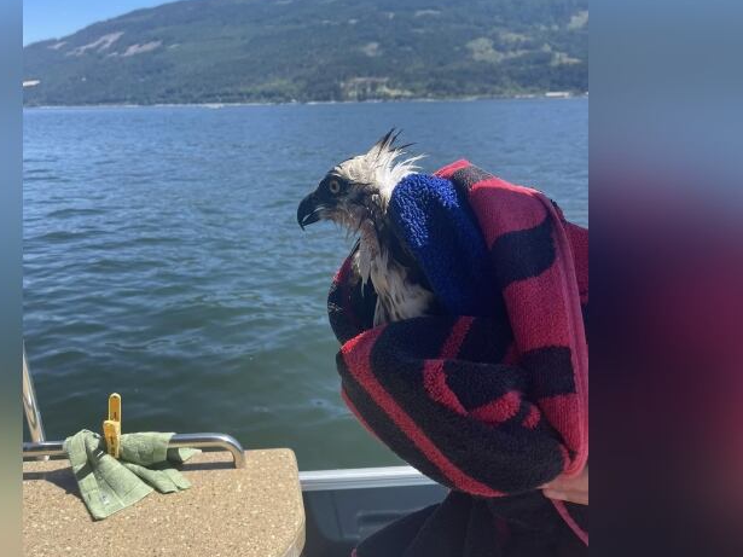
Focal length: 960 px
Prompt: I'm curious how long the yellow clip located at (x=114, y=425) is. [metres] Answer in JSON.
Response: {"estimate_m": 0.1}

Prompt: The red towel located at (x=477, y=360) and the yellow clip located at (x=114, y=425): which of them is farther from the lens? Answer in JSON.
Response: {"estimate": "yellow clip"}

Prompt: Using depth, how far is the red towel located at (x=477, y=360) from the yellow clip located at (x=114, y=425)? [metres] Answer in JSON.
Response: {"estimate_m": 0.6}

